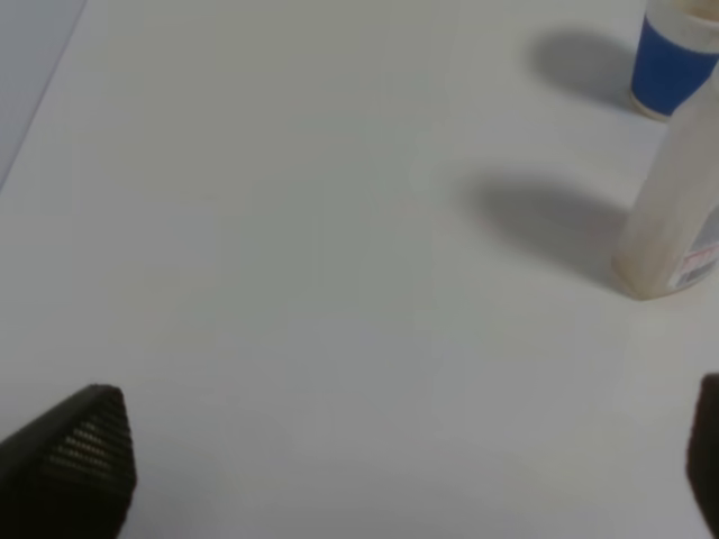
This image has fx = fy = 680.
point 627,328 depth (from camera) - 38.3 centimetres
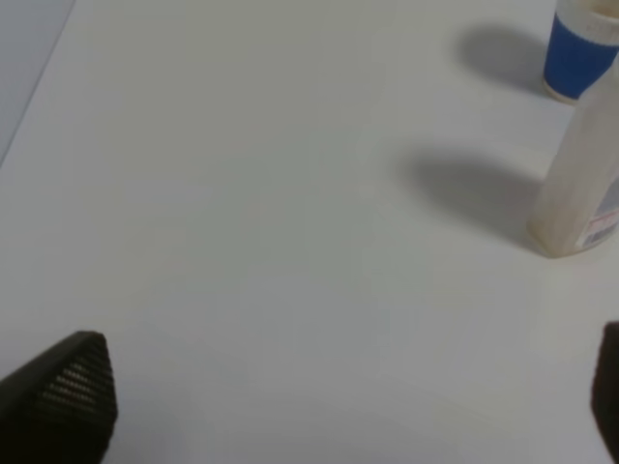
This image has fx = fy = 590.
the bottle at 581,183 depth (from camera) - 34.1 centimetres
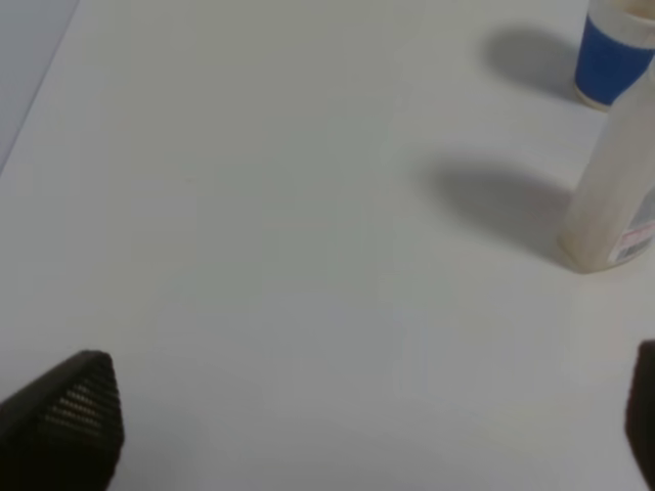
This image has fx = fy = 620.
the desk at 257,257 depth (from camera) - 41.4 centimetres
